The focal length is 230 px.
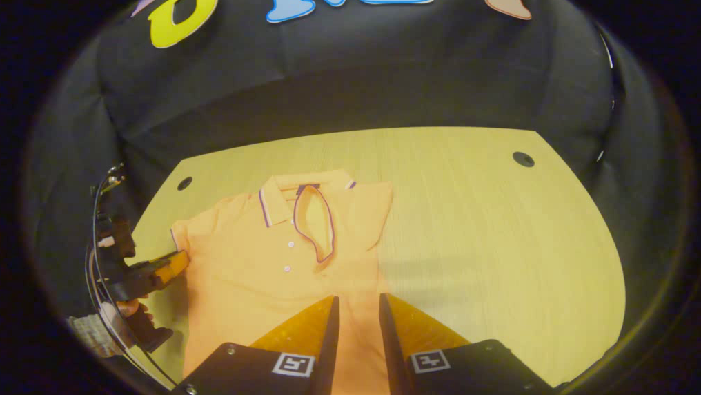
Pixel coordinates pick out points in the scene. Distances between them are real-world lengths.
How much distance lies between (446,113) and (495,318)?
20.05 inches

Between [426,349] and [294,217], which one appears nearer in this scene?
[426,349]

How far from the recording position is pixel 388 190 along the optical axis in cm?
36.9

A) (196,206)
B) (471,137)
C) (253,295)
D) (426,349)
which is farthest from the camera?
(471,137)

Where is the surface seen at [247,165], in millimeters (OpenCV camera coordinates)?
(-260, -93, 509)

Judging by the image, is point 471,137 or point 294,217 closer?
point 294,217

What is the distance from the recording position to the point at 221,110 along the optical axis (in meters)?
0.493

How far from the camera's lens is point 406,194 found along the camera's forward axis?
361 millimetres

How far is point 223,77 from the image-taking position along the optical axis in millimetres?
408

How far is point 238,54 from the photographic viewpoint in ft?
1.179

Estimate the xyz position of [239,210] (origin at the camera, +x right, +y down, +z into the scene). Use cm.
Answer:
(-20.6, 2.7, 37.4)

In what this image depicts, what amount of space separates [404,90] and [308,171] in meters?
0.305

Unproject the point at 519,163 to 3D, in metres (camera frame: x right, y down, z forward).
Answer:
(0.372, -0.089, 0.377)

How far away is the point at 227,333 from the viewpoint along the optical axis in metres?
0.203

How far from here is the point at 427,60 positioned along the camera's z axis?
37.4cm

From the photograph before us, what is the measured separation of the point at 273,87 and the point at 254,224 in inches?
14.32

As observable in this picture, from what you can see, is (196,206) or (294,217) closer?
(294,217)

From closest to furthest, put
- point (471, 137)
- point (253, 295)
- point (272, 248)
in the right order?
point (253, 295), point (272, 248), point (471, 137)

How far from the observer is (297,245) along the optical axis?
0.309m

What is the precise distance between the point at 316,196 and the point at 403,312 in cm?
27.4

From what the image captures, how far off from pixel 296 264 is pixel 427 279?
175mm

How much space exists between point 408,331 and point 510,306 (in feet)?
0.683

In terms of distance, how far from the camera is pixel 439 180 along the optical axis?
0.375m
